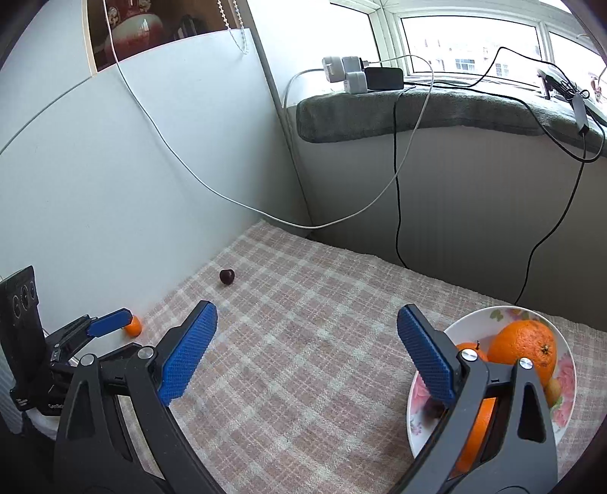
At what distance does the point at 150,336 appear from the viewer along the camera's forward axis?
0.285m

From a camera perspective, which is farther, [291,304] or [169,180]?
[169,180]

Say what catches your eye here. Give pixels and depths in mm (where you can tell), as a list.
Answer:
- small orange kumquat (134, 326)
- flowered plate (415, 388): 139 mm
- dark cherry (227, 276): 339 mm
- padded window ledge (414, 114)

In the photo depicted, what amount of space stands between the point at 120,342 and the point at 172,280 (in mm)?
161

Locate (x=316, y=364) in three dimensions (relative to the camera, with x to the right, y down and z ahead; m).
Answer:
(0.012, 0.125, 0.213)

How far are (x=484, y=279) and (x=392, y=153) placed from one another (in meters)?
0.266

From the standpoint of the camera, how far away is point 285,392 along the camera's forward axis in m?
0.195

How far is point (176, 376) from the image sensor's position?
0.064 meters

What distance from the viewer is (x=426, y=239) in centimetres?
35.9

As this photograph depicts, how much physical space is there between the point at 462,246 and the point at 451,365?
1.073ft

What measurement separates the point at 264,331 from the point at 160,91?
38.4 cm

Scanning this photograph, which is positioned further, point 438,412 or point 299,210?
point 299,210

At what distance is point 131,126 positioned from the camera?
0.245 m

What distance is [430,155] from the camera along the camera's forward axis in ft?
0.917

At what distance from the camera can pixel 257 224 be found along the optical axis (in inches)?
17.73

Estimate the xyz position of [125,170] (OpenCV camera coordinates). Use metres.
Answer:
(-0.268, -0.103, 0.261)

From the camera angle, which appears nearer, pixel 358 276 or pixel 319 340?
pixel 319 340

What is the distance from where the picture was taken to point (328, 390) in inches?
7.36
